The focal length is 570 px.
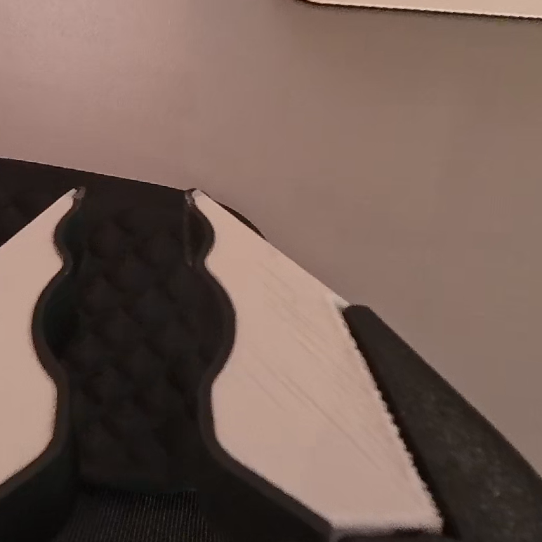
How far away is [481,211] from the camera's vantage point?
26.8 cm

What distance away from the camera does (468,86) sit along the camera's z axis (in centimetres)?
27.0

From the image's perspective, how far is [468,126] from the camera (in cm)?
26.9

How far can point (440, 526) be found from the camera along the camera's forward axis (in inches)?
2.78

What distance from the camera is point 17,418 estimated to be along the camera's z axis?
0.229 ft

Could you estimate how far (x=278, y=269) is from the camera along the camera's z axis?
10.9 centimetres

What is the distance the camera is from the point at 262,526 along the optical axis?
0.236ft
